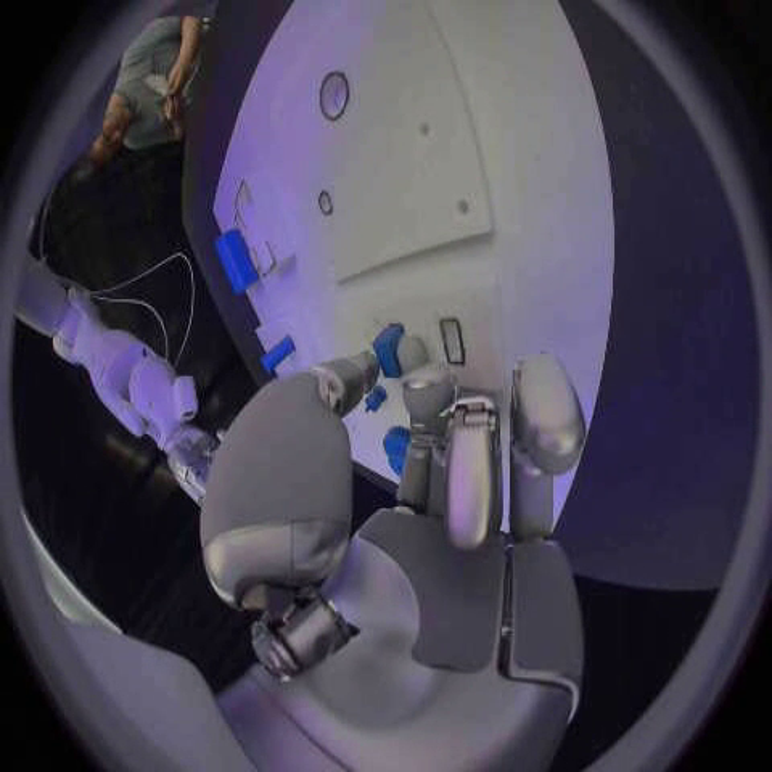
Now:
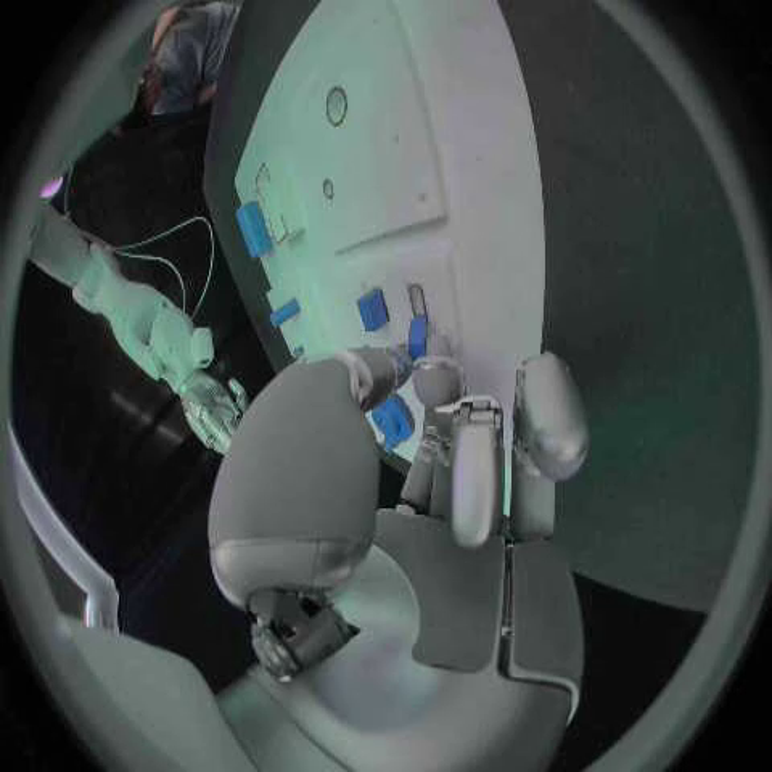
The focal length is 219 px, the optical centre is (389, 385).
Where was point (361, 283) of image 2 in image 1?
[373, 318]
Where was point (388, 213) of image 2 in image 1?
[413, 228]
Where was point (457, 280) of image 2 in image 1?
[505, 311]
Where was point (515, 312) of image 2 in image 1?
[574, 346]
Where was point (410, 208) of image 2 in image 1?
[446, 221]
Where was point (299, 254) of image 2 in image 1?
[291, 286]
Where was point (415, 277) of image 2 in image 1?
[449, 308]
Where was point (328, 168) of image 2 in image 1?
[326, 175]
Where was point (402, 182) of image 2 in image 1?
[434, 187]
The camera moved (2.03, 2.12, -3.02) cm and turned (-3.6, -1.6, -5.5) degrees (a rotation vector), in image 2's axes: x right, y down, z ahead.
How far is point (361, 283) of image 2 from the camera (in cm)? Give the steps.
Match in image 1: (373, 318)
Lens distortion: too large to triangulate
Depth ≈ 17.5 cm
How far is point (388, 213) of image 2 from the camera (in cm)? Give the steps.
Match in image 1: (413, 228)
Lens distortion: too large to triangulate
Depth ≈ 11.9 cm
